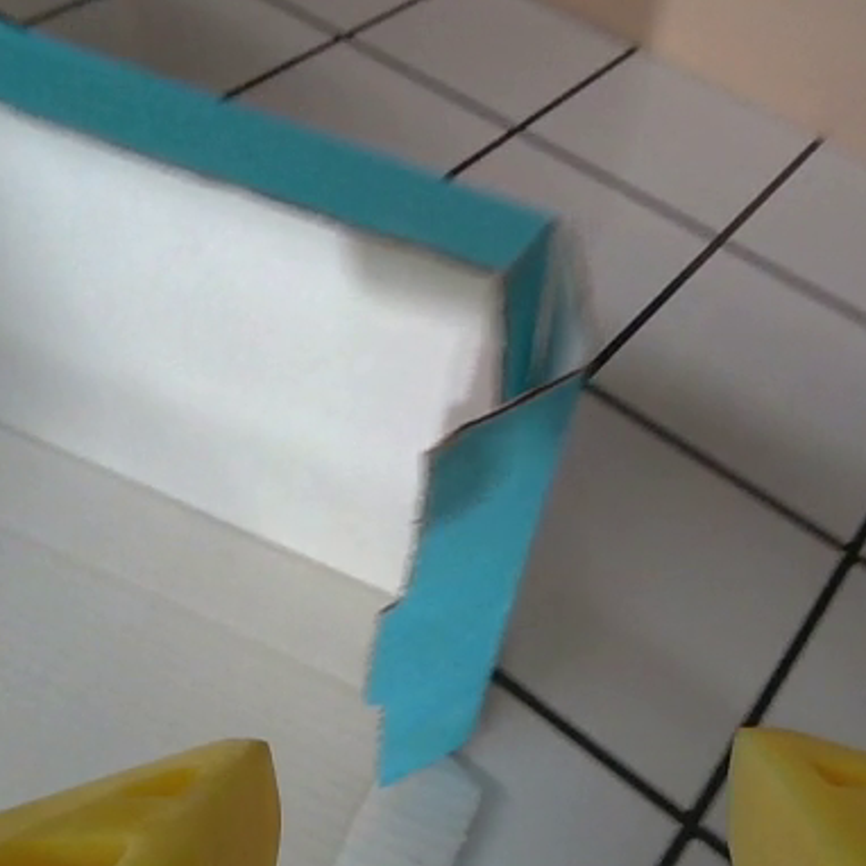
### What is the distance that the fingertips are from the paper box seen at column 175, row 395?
14.8cm

